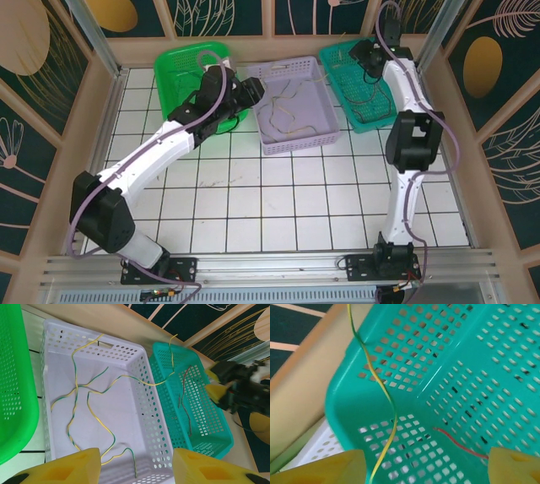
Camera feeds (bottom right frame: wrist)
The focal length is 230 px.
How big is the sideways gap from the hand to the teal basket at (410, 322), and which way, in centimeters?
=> left: 1.4
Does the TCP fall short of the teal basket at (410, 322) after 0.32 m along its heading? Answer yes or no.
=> no
